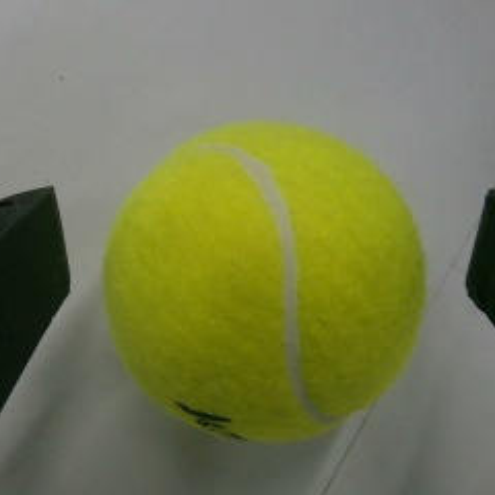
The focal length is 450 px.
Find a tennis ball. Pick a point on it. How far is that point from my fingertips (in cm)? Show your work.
Where the fingertips would meet: pixel (259, 228), depth: about 10.8 cm
Tennis ball: pixel (267, 281), depth: about 6.6 cm
Forward = object depth - fingertip depth = 6.6 - 10.8 = -4.2 cm
Right of the fingertips: about -0.1 cm
Down from the fingertips: about 1.0 cm
Total distance = sqrt(forward^2 + right^2 + down^2) = sqrt((-4.2)^2 + (-0.1)^2 + 1.0^2) = 4.3 cm
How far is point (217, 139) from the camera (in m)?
0.08
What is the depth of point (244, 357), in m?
0.07
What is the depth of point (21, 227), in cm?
7.7
